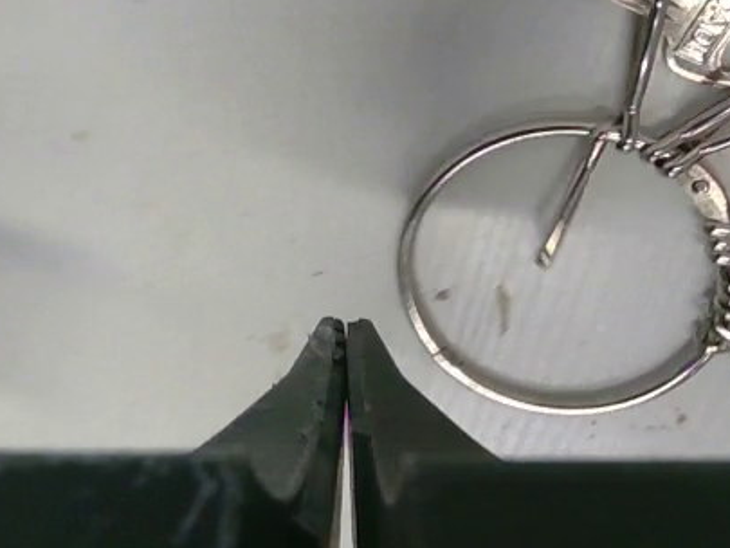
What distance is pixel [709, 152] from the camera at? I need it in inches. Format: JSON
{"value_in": 6}
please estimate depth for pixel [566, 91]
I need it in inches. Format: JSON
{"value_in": 6}
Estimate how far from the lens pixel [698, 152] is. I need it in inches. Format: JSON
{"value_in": 6}
